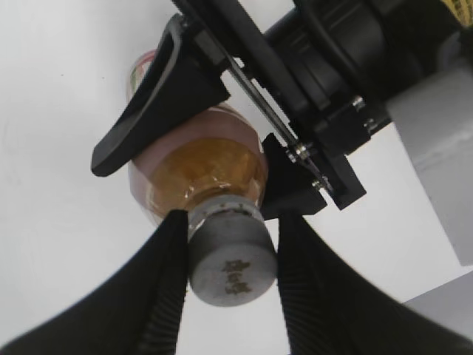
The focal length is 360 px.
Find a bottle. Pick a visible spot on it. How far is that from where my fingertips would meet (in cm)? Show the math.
Where the fingertips would meet: pixel (234, 240), depth: about 12.1 cm
Bottle: pixel (205, 169), depth: about 13.6 cm
Ahead = object depth - fingertip depth = 13.6 - 12.1 = 1.5 cm
Right of the fingertips: about -1.1 cm
Down from the fingertips: about -2.3 cm
Distance = sqrt(ahead^2 + right^2 + down^2) = sqrt(1.5^2 + (-1.1)^2 + (-2.3)^2) = 3.0 cm
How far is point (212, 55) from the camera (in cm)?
13.7
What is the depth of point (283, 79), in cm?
13.2
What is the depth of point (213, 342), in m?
0.44
